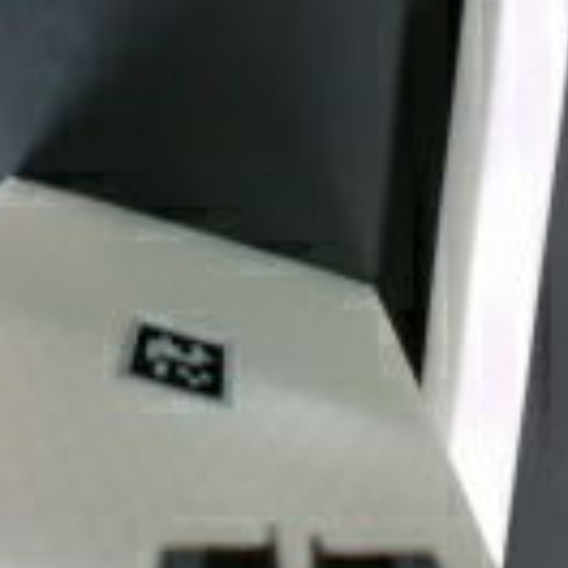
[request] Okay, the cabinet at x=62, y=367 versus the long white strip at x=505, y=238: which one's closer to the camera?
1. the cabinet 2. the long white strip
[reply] 1
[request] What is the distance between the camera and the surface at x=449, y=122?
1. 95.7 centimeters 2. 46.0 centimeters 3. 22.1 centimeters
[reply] 3
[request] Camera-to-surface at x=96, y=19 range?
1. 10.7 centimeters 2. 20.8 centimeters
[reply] 2
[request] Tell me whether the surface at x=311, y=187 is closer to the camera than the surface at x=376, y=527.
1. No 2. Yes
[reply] 1
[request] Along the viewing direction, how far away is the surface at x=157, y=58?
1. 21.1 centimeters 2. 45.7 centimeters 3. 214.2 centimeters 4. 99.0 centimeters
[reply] 1
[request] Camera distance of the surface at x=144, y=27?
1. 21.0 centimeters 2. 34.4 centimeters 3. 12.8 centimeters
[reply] 1
